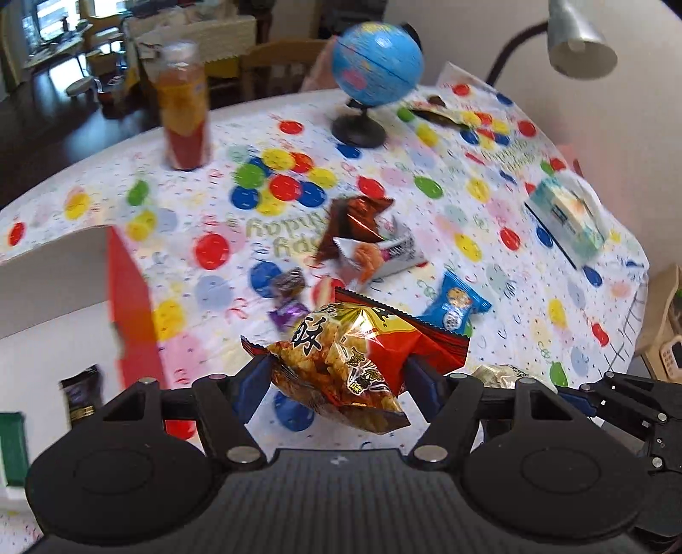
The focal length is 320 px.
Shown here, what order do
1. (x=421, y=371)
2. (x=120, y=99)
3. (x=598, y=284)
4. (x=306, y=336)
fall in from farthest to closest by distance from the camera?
(x=120, y=99)
(x=598, y=284)
(x=306, y=336)
(x=421, y=371)

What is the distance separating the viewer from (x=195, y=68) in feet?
0.952

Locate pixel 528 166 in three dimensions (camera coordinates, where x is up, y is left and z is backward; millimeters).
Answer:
(250, -404, -558)

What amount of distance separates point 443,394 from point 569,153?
85.5cm

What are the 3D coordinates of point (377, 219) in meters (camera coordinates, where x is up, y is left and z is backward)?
(0.076, -0.046, -0.366)

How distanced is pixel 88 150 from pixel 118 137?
21.4 centimetres

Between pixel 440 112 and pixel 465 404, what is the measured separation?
642mm

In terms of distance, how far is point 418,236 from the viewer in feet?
1.340

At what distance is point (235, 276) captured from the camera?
0.334m

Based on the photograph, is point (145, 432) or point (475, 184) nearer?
point (145, 432)

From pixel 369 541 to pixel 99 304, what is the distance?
1.187 feet

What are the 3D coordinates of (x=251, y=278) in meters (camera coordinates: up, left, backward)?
(0.006, 0.092, -0.335)

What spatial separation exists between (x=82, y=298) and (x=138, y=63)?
178.4 centimetres

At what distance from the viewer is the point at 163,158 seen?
0.405 m

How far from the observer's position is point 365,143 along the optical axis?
19.10 inches

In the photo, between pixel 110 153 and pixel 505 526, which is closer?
pixel 505 526

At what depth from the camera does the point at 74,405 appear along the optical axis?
200mm

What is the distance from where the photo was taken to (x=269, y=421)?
26.7cm

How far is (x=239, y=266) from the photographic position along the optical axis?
34.0cm

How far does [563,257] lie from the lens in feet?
1.516

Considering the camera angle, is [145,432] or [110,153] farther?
[110,153]

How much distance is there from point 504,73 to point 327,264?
82.1 cm

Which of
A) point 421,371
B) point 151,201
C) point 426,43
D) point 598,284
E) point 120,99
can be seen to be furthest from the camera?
point 120,99
